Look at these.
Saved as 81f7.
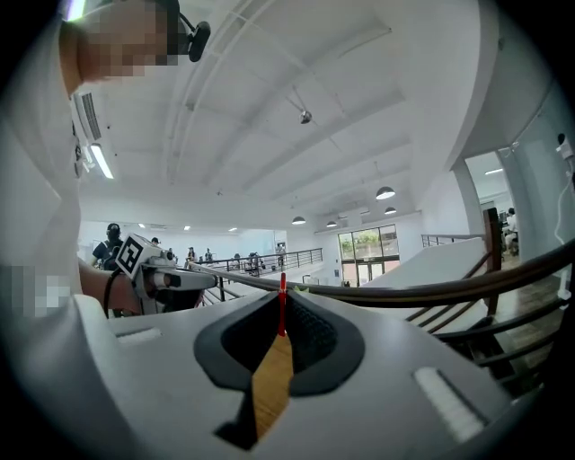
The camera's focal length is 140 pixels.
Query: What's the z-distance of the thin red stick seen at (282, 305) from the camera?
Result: 0.10m
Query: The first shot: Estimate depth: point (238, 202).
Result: 5.21m
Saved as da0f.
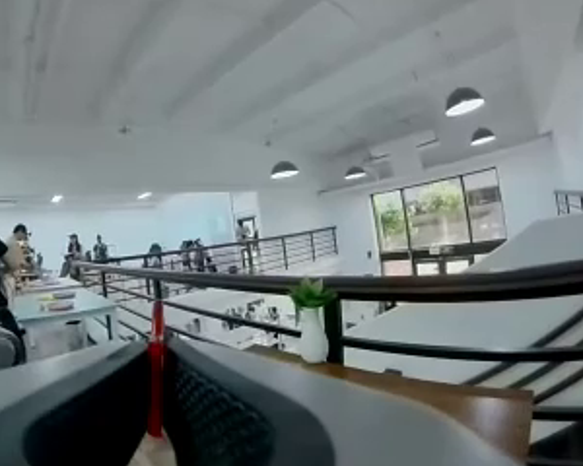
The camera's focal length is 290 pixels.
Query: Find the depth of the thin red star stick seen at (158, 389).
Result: 0.10m
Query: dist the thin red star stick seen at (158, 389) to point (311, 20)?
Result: 4.63m
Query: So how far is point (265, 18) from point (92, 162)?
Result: 3.77m
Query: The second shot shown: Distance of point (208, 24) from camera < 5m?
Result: yes
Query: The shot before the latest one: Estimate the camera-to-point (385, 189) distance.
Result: 3.20m
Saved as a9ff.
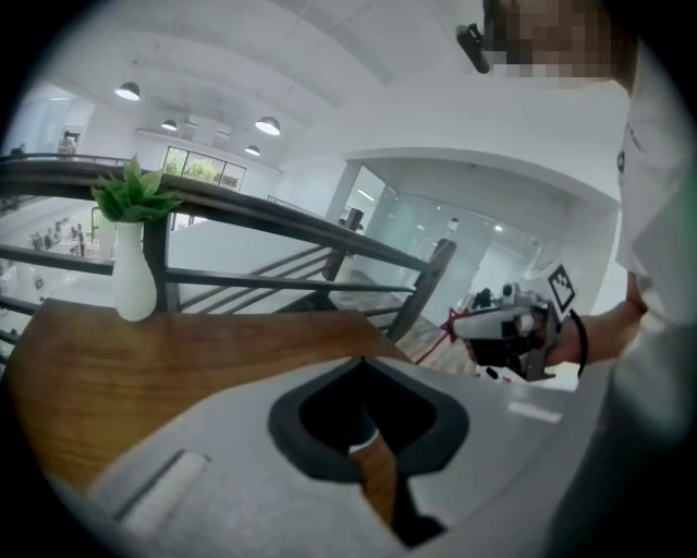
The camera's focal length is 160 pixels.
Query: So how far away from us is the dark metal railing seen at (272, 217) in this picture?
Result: 0.42m
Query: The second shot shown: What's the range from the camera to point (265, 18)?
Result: 3.41m
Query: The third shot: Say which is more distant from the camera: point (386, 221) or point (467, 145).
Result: point (386, 221)
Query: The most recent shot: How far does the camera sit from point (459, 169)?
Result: 2.80m
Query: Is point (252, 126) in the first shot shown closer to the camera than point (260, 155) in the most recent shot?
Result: yes
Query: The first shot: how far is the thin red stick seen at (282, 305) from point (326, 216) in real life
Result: 7.80m
